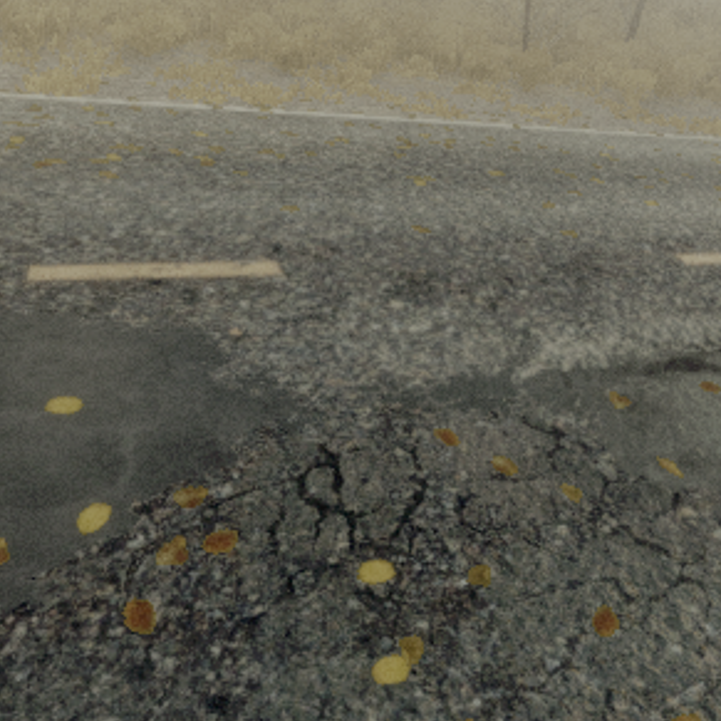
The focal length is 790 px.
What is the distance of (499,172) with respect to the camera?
301 inches

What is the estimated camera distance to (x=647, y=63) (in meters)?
13.5

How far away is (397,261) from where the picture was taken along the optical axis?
575 cm

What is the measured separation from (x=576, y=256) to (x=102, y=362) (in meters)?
3.71

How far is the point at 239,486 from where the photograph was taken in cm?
385

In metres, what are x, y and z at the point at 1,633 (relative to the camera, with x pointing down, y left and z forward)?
(0.91, 1.24, 3.19)

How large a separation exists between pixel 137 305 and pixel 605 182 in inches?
204

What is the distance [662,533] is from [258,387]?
2179mm

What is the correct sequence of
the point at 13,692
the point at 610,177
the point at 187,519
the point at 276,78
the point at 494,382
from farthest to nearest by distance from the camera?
1. the point at 276,78
2. the point at 610,177
3. the point at 494,382
4. the point at 187,519
5. the point at 13,692

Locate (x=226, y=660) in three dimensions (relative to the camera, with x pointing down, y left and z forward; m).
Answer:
(1.04, 0.46, 3.22)

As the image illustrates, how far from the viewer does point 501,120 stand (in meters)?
10.0

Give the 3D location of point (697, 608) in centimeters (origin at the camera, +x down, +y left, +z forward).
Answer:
(107, -152, 369)

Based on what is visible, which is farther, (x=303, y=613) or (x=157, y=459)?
(x=157, y=459)

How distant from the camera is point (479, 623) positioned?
3480mm

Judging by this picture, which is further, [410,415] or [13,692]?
[410,415]

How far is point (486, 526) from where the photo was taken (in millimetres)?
3878

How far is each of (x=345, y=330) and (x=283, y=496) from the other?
4.51 ft

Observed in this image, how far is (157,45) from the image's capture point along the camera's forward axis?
9.73m

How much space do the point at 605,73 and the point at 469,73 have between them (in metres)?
2.64

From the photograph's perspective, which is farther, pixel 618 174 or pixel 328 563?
pixel 618 174

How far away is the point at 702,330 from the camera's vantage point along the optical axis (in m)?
5.59

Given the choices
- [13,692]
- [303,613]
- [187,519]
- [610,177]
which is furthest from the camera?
[610,177]

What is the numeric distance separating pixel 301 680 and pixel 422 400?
1699mm
